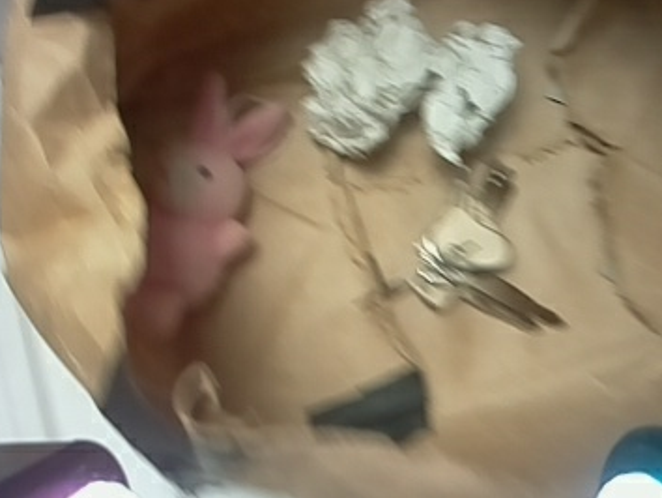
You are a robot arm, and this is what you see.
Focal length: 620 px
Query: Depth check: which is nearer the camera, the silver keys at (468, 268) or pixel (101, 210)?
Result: pixel (101, 210)
